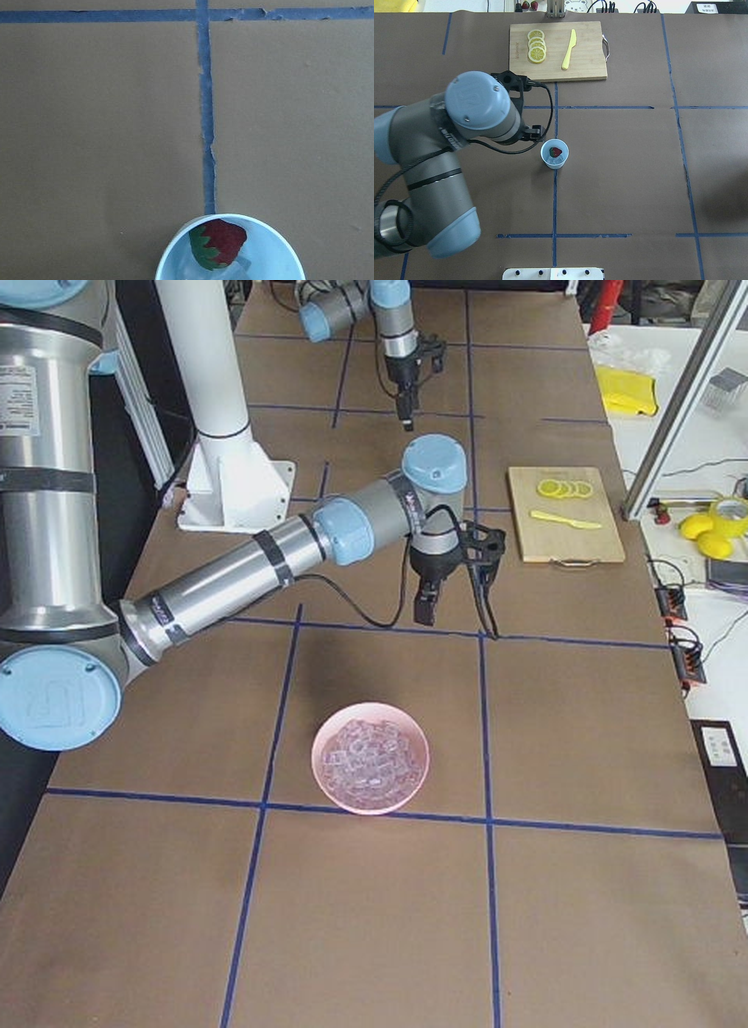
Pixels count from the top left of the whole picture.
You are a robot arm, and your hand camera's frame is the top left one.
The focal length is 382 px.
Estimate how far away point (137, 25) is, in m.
0.298
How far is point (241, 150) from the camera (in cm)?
28.6
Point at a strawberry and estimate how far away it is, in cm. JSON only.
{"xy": [219, 243], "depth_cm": 25.6}
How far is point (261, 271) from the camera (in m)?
0.249
